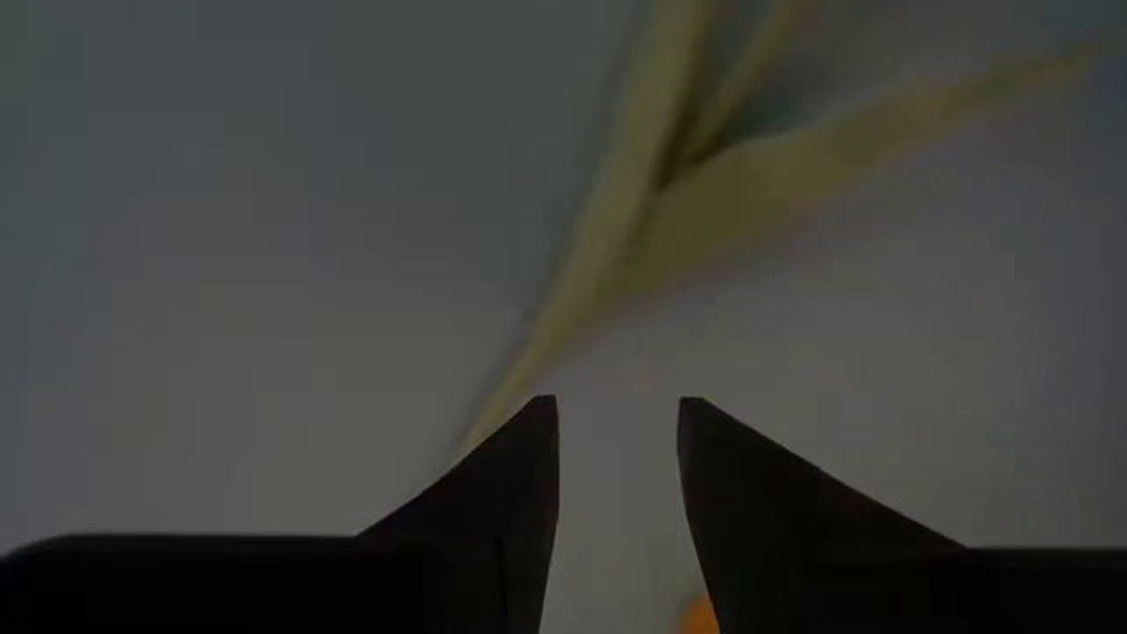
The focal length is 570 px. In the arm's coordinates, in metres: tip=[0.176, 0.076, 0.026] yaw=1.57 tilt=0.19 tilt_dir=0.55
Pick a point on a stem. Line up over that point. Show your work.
Stem: at (599, 265)
Going straight down, the gripper lands at: (597, 319)
Gap right in the picture ≈ 0.000 m
Gap up in the picture ≈ 0.014 m
Picture right, in the arm's axes = (cos(yaw), sin(yaw)) = (cos(1.57), sin(1.57)) = (0.001, 1.000)
Picture up, in the arm's axes = (-sin(yaw), cos(yaw)) = (-1.000, 0.001)
Move = gap right · picture right + gap up · picture up = 0.000 · (0.001, 1.000) + 0.014 · (-1.000, 0.001) = (-0.014, 0.000) m
Target = tip + move = (0.176, 0.076) + (-0.014, 0.000) = (0.162, 0.076) m
Length of the move = √((-0.014)² + 0.000²) = 0.014 m
Lined up to begin with (within 0.02 m)? 0.014 < 0.02, so yes
